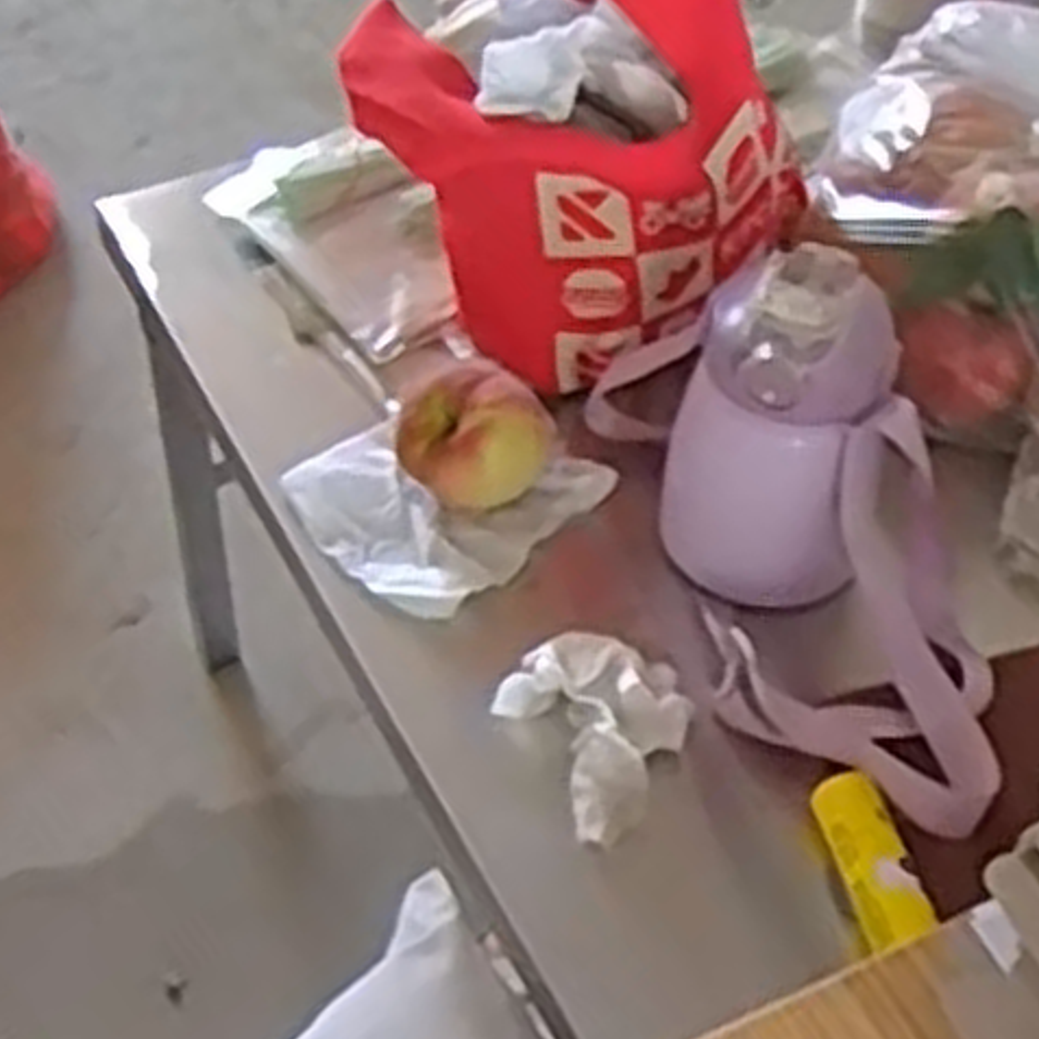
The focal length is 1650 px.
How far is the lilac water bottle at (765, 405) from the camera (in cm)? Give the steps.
Edges: (828, 247), (739, 609)
Real size: about 18.5 cm
Apparent size = sqrt((828 - 739)^2 + (609 - 247)^2) = 373 px
Distance from the camera = focal length * real size / apparent size = 1650 * 18.5 / 373 = 81.8 cm
